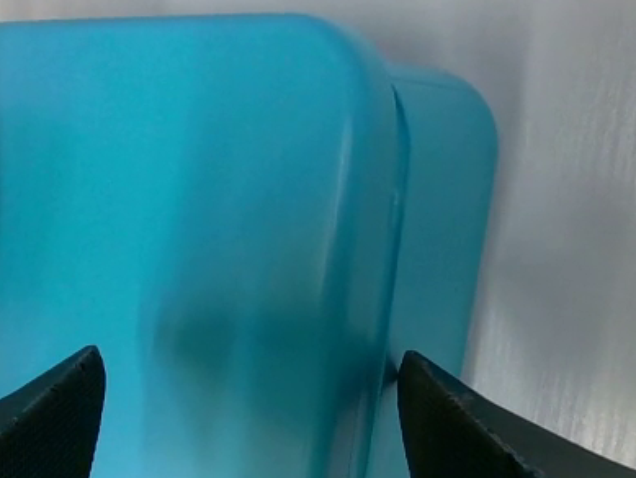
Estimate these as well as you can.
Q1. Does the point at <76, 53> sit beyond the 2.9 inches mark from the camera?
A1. yes

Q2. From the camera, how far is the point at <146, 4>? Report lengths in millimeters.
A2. 247 millimeters

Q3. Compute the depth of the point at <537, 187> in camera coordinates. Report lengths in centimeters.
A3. 17.3 centimeters

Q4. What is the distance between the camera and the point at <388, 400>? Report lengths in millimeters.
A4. 144 millimeters

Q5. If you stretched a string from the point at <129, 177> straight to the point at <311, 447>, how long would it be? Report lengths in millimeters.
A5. 79 millimeters

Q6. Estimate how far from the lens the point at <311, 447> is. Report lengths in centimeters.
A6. 12.8 centimeters

